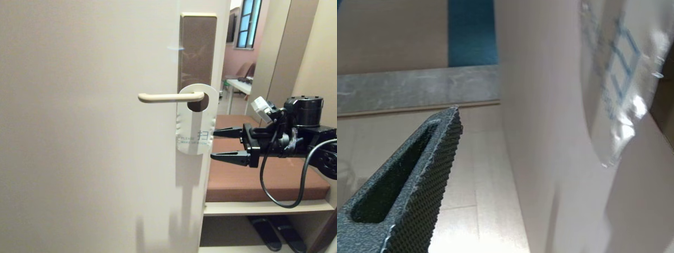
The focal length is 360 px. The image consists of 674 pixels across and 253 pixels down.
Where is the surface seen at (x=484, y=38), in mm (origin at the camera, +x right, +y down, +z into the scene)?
(-94, -427, 1805)

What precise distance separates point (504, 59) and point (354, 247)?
0.951 meters

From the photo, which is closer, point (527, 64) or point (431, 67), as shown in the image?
point (527, 64)

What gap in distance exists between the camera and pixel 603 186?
0.979 feet

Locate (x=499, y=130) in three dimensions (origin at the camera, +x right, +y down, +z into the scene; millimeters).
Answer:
(-17, 17, 1358)

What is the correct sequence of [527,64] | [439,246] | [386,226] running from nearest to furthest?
[386,226]
[527,64]
[439,246]

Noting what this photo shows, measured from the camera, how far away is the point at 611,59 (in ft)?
0.435

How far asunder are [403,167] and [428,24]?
1930mm

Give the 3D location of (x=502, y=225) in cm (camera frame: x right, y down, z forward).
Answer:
(-0.9, 29.9, 109.5)

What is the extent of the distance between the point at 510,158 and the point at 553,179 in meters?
0.709

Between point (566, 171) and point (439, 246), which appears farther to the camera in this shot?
point (439, 246)

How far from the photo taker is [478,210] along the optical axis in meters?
1.137

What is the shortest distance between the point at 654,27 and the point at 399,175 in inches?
3.11

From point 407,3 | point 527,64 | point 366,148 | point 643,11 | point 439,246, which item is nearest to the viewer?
point 643,11

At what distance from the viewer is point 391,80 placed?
5.173 feet

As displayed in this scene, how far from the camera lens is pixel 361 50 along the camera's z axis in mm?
1789

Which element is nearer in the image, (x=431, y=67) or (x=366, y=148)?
(x=366, y=148)

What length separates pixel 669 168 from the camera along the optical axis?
184mm

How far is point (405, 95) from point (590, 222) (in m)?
1.270

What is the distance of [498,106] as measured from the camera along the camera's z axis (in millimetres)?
1450

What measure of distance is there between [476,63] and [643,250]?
149.5 centimetres

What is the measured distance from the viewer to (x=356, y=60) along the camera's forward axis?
5.685ft

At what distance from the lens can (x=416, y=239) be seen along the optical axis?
0.091 m
